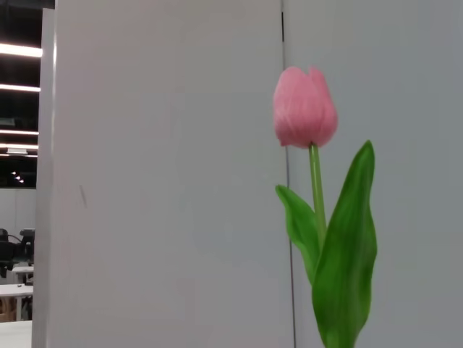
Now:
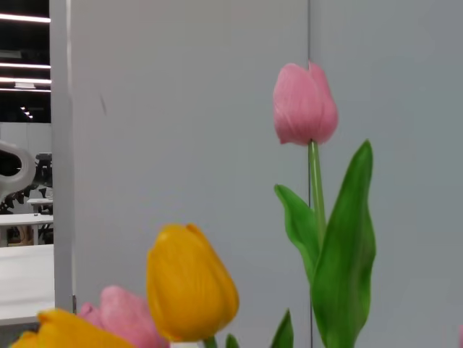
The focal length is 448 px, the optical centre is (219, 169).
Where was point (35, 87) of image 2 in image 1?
[26, 152]
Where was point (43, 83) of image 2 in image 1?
[34, 149]
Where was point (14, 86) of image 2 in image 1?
[7, 152]
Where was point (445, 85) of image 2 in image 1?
[416, 179]
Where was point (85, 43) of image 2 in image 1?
[67, 137]
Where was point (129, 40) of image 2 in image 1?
[110, 133]
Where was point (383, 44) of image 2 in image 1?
[356, 137]
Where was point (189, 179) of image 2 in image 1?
[169, 268]
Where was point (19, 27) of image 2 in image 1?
[14, 96]
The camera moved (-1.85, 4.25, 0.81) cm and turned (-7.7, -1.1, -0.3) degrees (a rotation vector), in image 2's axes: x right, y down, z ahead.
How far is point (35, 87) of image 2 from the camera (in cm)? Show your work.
In image 1: (26, 152)
Lens distortion: small
Without the rotation = (26, 152) rotated by (7.7, 1.1, 0.3) degrees = (34, 90)
Disparity in y = 90 - 87 = 3 px, too small to triangulate
Depth by eye ≈ 530.5 cm
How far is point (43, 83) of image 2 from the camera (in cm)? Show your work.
In image 1: (34, 149)
Lens distortion: small
Without the rotation = (34, 149) rotated by (7.7, 1.1, 0.3) degrees = (42, 87)
Disparity in y = 87 - 83 = 4 px, too small to triangulate
Depth by eye ≈ 532.7 cm
